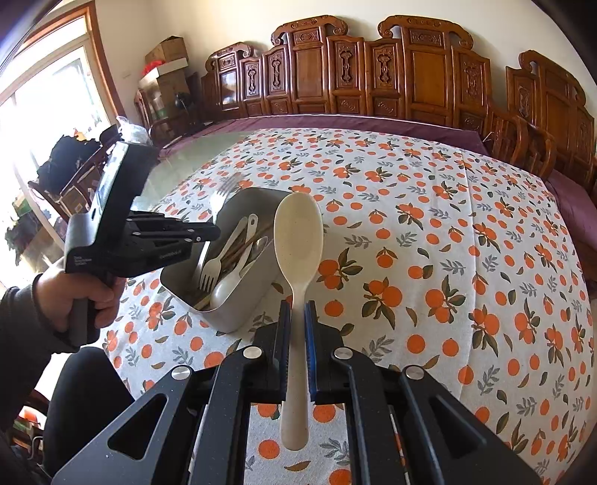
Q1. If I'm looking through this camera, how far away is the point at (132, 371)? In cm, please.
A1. Around 22.5 centimetres.

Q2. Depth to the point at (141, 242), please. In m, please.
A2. Around 0.165 metres.

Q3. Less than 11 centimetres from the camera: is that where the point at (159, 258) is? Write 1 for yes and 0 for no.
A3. 0

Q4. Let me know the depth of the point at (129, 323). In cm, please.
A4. Around 28.1 centimetres.

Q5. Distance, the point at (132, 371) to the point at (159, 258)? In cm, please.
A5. Around 19.9 centimetres.

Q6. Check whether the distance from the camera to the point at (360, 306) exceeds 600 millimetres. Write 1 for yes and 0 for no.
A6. 0

